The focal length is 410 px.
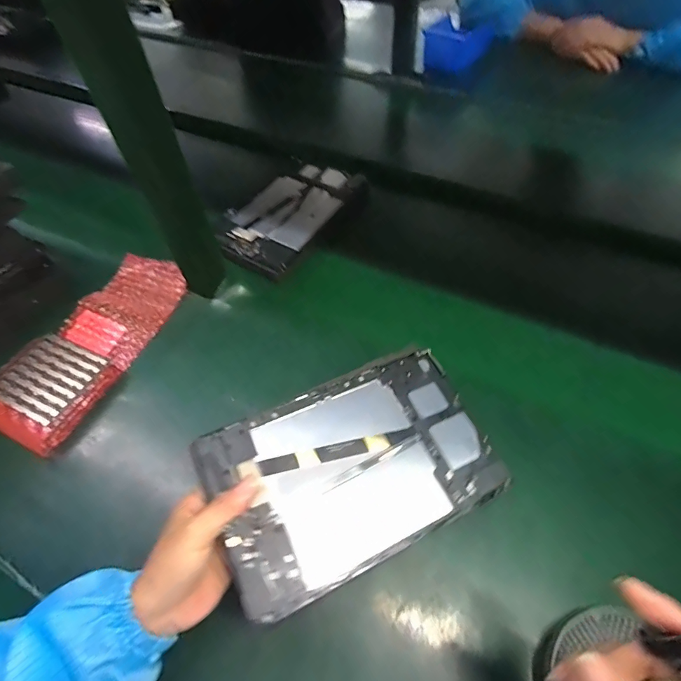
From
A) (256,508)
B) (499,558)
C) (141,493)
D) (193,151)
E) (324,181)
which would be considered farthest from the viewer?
(193,151)

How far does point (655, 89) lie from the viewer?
0.83 metres

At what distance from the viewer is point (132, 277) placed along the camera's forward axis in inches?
22.39

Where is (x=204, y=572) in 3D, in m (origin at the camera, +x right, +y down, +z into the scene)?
(-0.101, 0.174, 0.307)

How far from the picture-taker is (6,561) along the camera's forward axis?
380 mm

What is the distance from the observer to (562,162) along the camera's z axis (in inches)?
35.58

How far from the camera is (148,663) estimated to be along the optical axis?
0.29m

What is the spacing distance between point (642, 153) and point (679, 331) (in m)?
0.56

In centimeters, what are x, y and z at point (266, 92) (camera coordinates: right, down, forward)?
(-18.3, -61.2, 101.4)

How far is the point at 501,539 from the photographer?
387mm

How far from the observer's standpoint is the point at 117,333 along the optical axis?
0.52 meters

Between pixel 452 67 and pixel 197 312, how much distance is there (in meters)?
0.79

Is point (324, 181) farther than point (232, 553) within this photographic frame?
Yes

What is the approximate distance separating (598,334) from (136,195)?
2.228ft

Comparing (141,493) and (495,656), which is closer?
(495,656)

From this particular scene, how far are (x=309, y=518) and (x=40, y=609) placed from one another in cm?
20.0

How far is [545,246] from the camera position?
60.7 cm

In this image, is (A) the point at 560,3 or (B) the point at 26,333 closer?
(B) the point at 26,333

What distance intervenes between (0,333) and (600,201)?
3.633 ft

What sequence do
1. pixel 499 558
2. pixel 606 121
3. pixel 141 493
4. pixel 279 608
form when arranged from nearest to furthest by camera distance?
pixel 279 608 < pixel 499 558 < pixel 141 493 < pixel 606 121

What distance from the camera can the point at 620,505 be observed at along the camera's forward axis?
0.37m

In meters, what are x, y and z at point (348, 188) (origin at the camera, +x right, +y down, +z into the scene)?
(0.013, -0.238, 0.641)

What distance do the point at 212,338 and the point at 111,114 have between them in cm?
28.9
